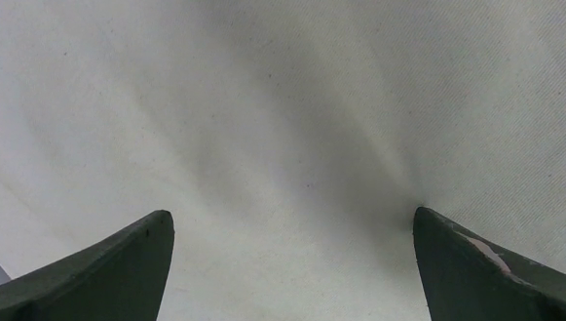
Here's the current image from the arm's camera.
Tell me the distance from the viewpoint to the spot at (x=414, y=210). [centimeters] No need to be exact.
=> Somewhere near 14 centimetres.
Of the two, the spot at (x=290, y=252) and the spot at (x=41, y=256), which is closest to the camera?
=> Should be the spot at (x=290, y=252).
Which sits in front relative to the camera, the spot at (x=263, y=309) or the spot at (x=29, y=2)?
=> The spot at (x=29, y=2) is closer to the camera.
